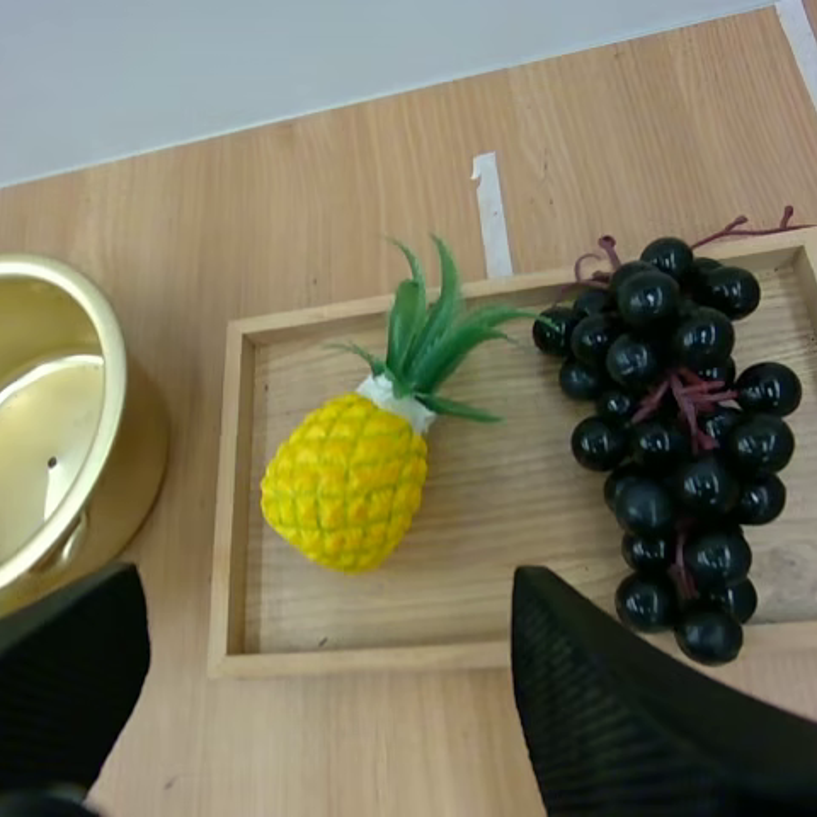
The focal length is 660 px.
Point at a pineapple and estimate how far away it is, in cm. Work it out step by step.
Pixel: (342, 484)
Endpoints: (314, 561), (461, 304)
Apparent size = sqrt((461 - 314)**2 + (561 - 304)**2) = 296 px
Physical size ~ 11.0 cm
Depth = focal length * physical size / apparent size = 660 * 11.0 / 296 = 24.5 cm
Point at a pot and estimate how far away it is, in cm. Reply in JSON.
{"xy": [11, 426], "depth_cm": 35.0}
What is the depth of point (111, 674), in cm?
10.3
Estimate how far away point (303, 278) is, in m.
0.348
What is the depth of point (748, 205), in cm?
30.4
